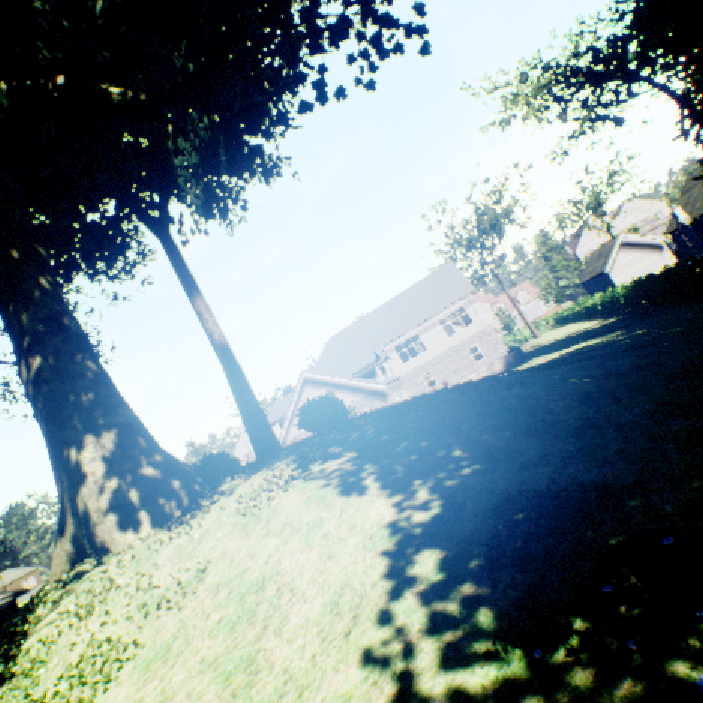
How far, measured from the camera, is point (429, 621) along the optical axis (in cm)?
446

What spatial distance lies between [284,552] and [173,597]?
6.37 feet

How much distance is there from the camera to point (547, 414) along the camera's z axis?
8555mm

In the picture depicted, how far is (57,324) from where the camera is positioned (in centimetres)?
1144

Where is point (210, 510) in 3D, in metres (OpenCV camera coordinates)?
(-3.02, 3.38, 9.99)

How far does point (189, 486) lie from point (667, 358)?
10.8 meters

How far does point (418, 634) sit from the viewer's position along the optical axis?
4.34 meters

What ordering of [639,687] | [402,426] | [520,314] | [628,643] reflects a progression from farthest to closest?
1. [520,314]
2. [402,426]
3. [628,643]
4. [639,687]

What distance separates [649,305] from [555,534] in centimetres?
3444

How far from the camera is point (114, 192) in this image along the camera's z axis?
1677cm

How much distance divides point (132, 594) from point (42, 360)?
20.8 feet

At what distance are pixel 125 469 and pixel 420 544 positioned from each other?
318 inches

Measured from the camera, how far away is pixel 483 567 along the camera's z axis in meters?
4.93

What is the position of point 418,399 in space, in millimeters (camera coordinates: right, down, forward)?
(1656, 1217, 12380)

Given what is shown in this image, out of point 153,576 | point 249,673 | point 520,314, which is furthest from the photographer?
point 520,314

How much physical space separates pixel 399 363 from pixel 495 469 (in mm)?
41139

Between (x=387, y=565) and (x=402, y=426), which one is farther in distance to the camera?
(x=402, y=426)

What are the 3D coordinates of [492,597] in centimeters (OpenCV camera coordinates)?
(124, 220, 444)

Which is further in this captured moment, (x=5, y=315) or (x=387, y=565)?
(x=5, y=315)

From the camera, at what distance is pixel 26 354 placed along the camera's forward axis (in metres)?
11.1

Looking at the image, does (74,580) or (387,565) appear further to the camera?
(74,580)

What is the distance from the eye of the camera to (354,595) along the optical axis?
18.0ft

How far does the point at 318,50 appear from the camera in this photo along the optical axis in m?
12.2
